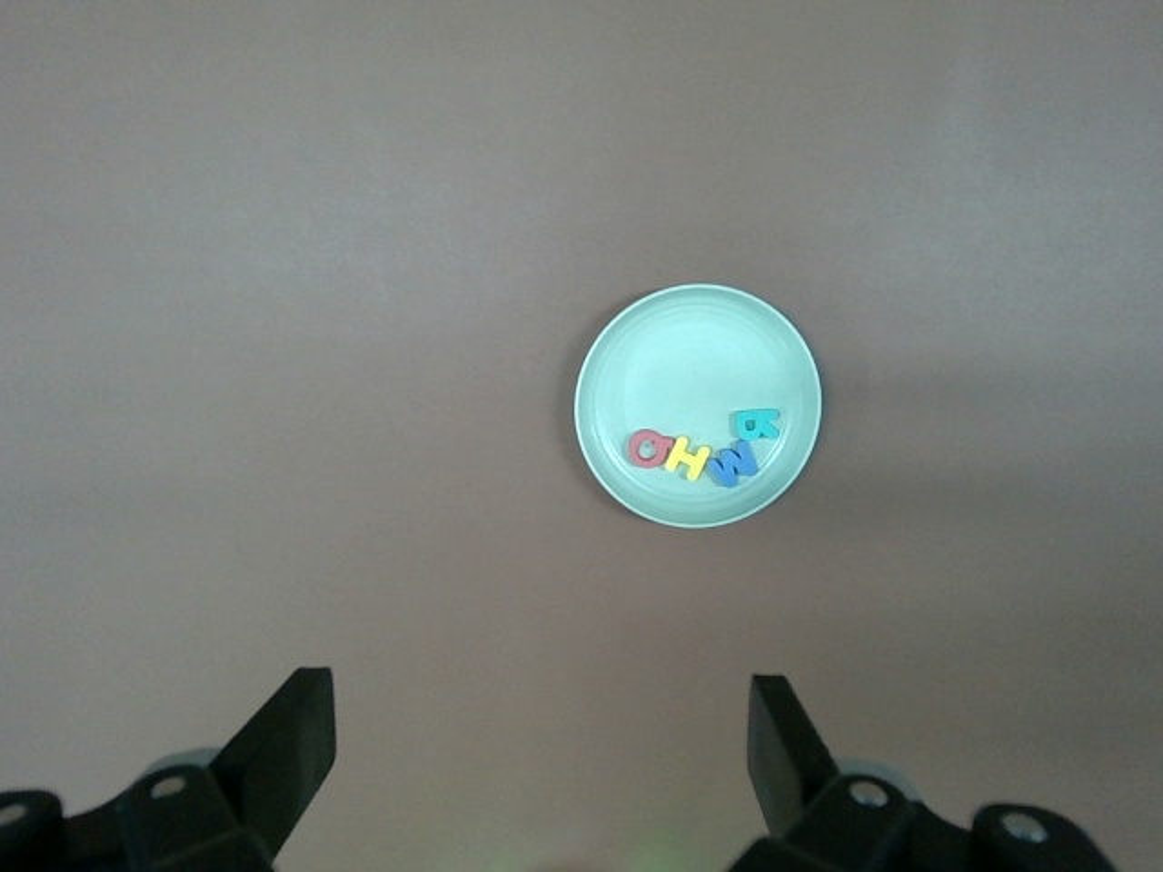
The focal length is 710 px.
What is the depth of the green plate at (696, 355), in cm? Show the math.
Actual size: about 19.8 cm
Edge pixels: (575, 406), (820, 406)
Apparent size = 820 - 575 = 245 px
Depth = focal length * actual size / apparent size = 710 * 19.8 / 245 = 57.4 cm
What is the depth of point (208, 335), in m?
0.588
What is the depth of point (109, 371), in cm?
59.4
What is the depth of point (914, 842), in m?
0.098
